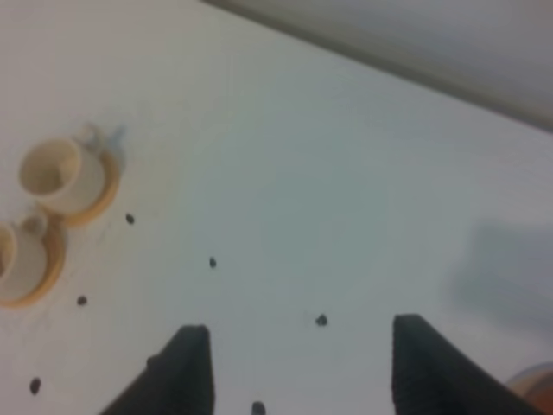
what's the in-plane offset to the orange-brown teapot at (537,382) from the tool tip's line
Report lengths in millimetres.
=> You point straight at the orange-brown teapot at (537,382) after moving 162 mm to the right and 151 mm down.
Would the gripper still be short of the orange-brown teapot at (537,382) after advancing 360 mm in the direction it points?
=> no
